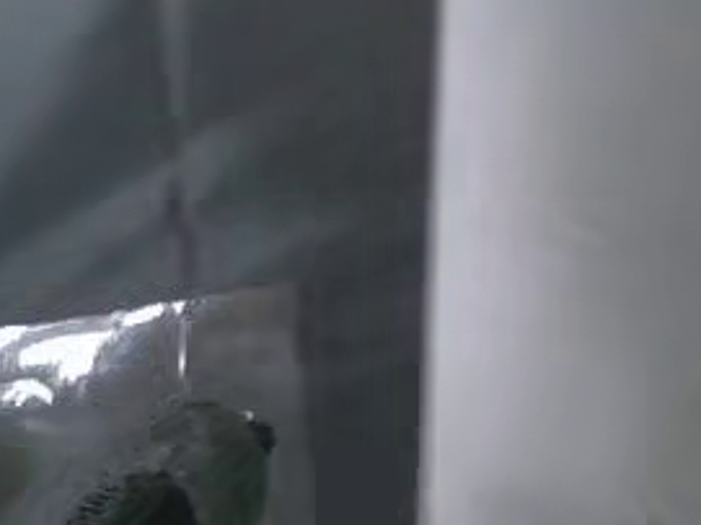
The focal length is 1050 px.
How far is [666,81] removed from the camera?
1.85 inches

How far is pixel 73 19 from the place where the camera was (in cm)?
35.1

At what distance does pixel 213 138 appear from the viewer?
306 millimetres

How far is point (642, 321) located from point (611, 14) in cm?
1.6

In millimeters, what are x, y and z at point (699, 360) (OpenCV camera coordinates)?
(18, 5, 52)

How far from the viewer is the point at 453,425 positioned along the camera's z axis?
0.217 feet

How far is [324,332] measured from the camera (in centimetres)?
24.3

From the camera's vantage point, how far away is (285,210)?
0.281 m

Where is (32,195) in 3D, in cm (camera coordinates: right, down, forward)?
(-8.2, -1.7, 28.7)

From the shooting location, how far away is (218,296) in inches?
10.05

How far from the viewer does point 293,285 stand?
0.842 ft

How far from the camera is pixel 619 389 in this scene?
0.179 ft

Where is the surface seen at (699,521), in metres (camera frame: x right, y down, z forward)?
(0.020, 0.015, 0.056)
